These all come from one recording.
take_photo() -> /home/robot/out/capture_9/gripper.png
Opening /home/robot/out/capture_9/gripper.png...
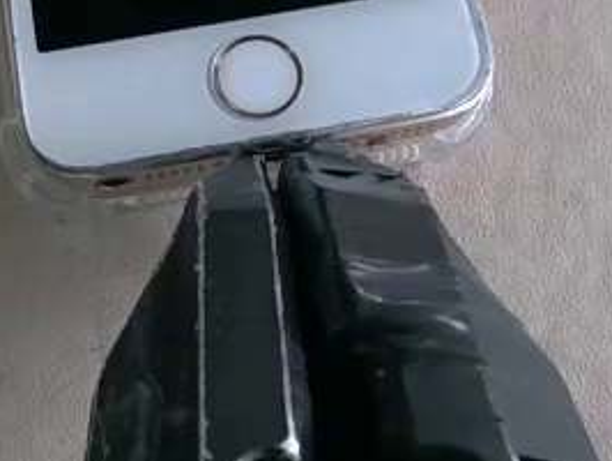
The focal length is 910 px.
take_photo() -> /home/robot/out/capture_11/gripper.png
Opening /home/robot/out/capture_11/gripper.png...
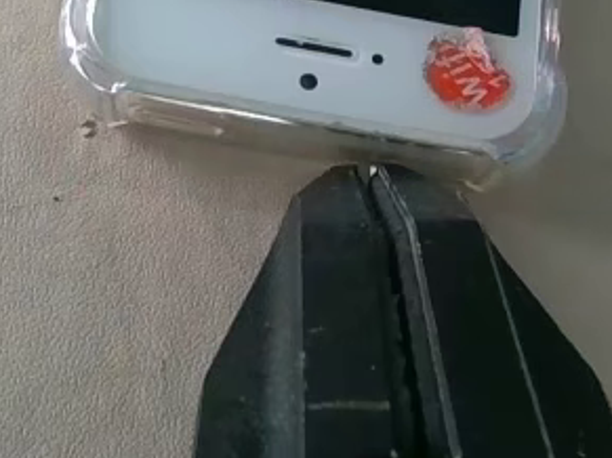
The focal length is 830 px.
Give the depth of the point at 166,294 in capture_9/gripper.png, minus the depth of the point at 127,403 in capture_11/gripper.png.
-0.020 m
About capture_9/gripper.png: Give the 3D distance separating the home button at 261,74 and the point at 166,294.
Approximately 0.043 m
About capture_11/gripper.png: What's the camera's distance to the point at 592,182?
Approximately 0.105 m
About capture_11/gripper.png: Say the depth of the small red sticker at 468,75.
Approximately 0.100 m
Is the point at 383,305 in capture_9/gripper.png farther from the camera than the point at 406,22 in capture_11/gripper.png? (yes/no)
No
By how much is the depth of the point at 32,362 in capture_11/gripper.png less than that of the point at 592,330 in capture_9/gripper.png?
0.029 m
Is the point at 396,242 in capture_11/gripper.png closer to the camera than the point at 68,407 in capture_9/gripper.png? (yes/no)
Yes
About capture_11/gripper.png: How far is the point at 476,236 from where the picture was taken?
Approximately 0.085 m
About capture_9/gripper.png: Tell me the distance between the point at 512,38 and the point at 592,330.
Approximately 0.039 m
